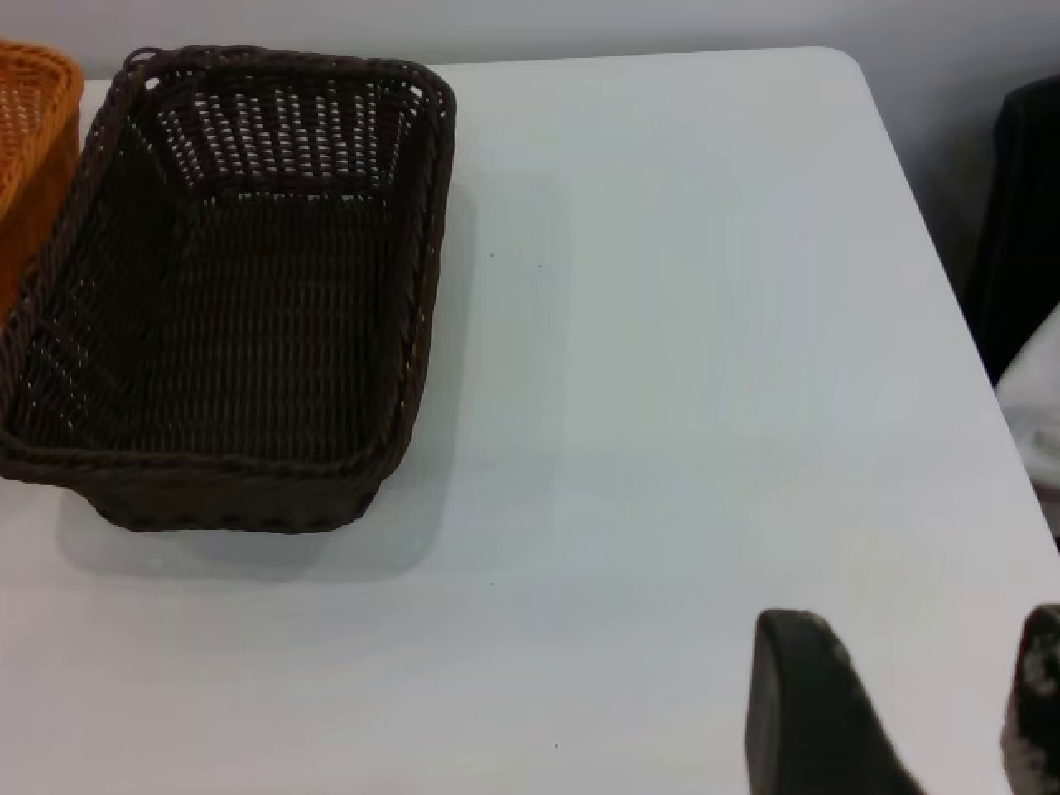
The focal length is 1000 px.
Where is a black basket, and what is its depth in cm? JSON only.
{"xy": [232, 284], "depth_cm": 63.1}
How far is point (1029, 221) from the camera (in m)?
0.806
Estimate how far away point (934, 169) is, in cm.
88.0
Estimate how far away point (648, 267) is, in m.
0.638
